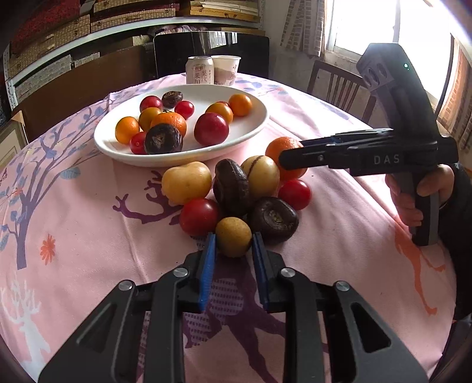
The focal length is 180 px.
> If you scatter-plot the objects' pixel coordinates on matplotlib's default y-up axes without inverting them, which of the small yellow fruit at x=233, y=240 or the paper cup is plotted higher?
the small yellow fruit
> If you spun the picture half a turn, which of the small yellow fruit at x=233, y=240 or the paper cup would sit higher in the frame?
the small yellow fruit
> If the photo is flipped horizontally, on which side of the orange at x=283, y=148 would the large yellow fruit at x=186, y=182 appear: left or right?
right
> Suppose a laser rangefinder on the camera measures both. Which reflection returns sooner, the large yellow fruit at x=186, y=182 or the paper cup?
the large yellow fruit
